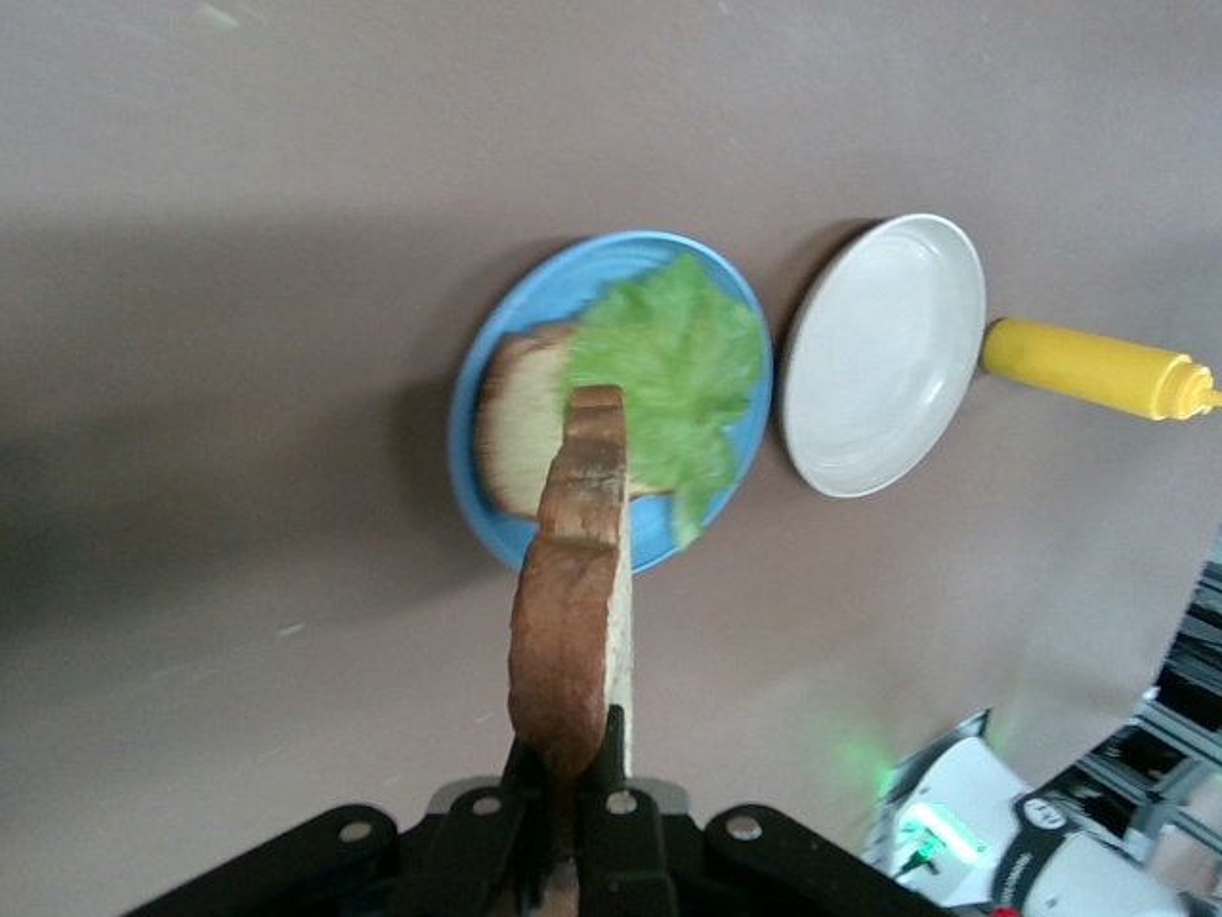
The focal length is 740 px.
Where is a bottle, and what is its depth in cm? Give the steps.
Location: (1131, 377)
Edge pixels: (1096, 402), (1110, 339)
Span in the image = sqrt((1110 - 1096)^2 + (402 - 339)^2) = 65 px
True span: about 4.6 cm
Depth = focal length * true span / span in the image = 740 * 4.6 / 65 = 52.4 cm
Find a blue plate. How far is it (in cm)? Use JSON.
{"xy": [569, 281], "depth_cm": 36.9}
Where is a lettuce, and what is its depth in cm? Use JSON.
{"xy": [669, 339], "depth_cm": 40.8}
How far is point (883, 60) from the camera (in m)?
0.439
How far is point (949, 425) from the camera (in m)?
0.625
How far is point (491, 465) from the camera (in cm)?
37.8
